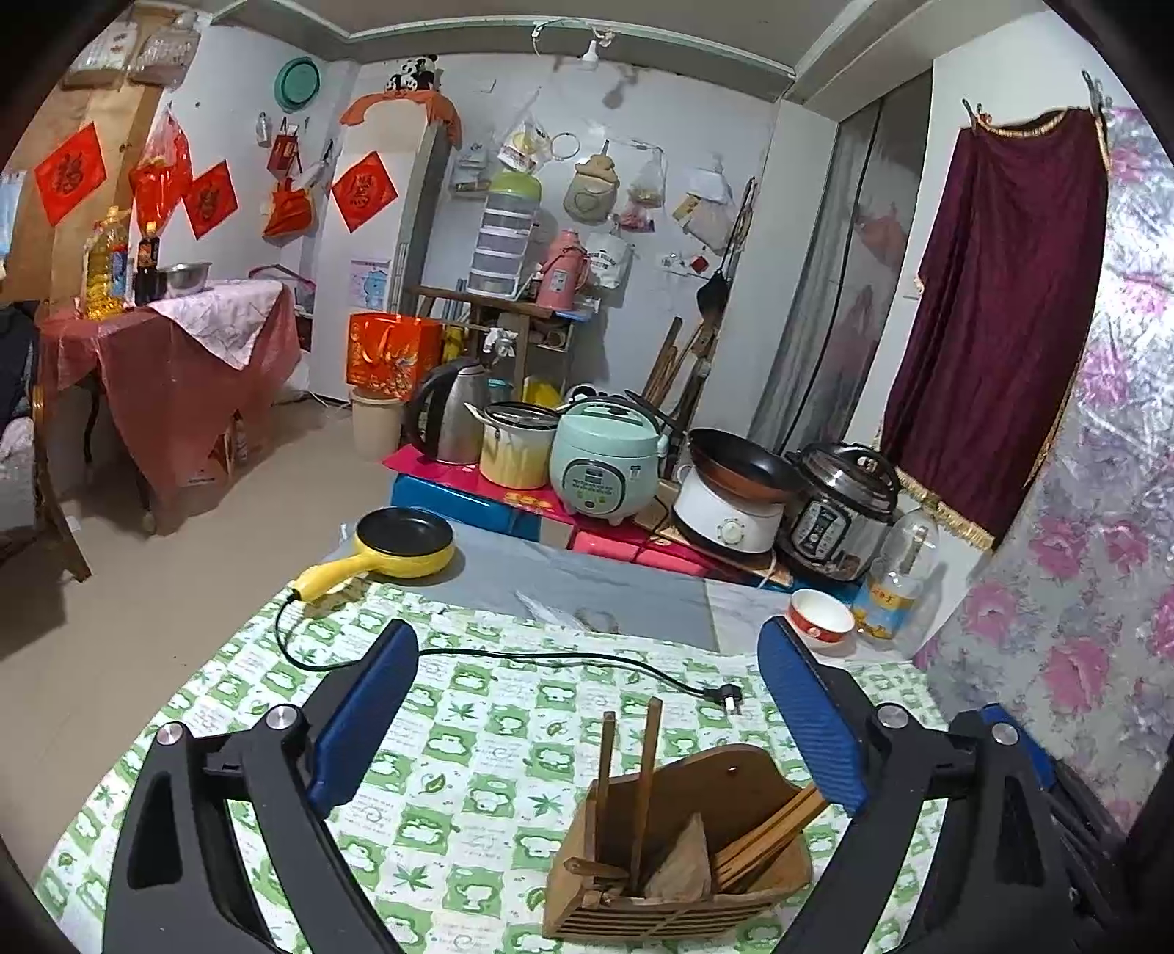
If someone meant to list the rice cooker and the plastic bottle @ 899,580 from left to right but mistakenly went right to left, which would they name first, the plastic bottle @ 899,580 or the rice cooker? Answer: The plastic bottle.
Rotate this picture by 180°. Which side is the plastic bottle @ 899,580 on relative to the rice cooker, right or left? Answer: Left.
